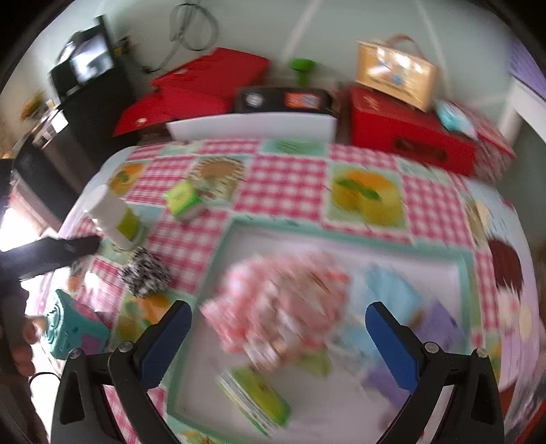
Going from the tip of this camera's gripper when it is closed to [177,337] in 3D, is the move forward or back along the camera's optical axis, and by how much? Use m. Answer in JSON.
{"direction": "back", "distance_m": 0.044}

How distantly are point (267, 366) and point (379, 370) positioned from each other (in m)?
0.098

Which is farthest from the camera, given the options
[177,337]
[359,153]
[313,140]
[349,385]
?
[313,140]

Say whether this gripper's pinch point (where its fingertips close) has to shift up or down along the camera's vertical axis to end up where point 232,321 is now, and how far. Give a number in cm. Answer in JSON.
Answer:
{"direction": "down", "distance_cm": 2.9}

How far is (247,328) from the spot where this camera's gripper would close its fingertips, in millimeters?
52

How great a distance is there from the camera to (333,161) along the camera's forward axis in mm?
308

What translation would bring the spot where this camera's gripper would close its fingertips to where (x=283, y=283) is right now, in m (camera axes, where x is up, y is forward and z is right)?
(0.003, 0.033, 0.004)

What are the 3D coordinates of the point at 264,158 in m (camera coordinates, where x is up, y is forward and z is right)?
(0.135, 0.326, -0.020)

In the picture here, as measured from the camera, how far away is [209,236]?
0.262 m

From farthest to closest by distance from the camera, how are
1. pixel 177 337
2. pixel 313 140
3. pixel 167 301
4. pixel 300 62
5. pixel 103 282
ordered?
pixel 300 62, pixel 313 140, pixel 103 282, pixel 167 301, pixel 177 337

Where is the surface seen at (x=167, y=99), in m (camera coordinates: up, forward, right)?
(0.340, 0.368, -0.263)

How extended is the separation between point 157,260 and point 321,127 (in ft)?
1.169

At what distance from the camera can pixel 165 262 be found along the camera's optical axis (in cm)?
24.9

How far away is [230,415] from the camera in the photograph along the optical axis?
0.147m

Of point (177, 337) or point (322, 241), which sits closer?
point (177, 337)

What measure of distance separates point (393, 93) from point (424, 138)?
145mm

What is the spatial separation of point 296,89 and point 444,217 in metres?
0.339

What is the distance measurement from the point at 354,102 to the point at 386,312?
0.446 metres

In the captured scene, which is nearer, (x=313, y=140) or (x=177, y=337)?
(x=177, y=337)

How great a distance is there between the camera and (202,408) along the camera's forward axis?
15.1 cm

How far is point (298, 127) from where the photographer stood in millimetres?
365

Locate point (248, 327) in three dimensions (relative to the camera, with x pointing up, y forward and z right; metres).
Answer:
(-0.070, 0.159, -0.023)

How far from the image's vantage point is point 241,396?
12.3 centimetres

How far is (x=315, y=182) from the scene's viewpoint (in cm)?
28.8

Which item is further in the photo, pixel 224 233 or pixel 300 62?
pixel 300 62

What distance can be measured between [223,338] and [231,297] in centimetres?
3.6

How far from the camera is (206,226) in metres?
0.271
